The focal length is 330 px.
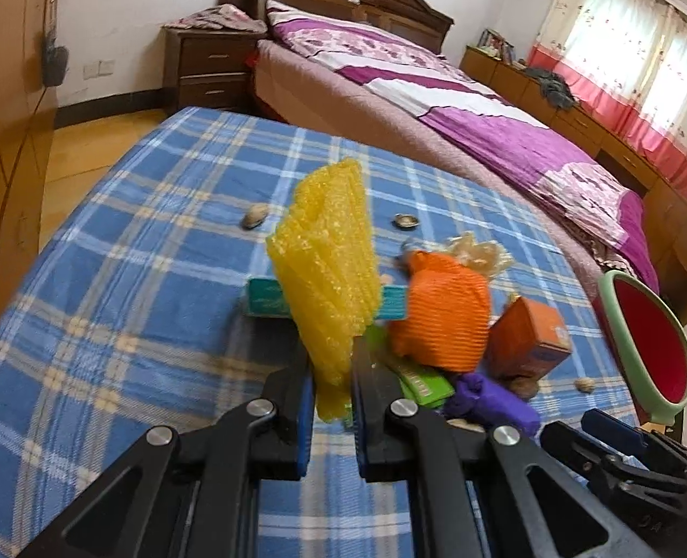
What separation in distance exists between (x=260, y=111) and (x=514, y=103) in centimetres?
249.6

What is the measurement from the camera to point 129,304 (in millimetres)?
178

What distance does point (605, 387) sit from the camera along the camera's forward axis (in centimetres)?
25.1

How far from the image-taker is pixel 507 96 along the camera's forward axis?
8.496ft

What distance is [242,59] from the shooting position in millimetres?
1326

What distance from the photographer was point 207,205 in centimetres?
25.9

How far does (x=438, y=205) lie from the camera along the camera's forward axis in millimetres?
377

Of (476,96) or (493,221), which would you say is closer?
(493,221)

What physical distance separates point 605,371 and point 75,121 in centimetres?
218.8

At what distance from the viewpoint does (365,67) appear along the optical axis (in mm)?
1201

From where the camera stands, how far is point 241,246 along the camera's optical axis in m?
0.241

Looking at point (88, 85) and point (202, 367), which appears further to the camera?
point (88, 85)

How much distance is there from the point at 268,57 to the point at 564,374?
1.628 metres

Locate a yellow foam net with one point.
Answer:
(327, 275)

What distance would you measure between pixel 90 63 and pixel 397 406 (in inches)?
77.37

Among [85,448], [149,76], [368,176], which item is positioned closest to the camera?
[85,448]

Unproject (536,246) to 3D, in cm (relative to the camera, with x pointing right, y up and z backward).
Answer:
(26.5, 4.0, -39.7)

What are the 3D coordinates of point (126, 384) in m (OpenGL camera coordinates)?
(-0.117, -0.060, -0.146)
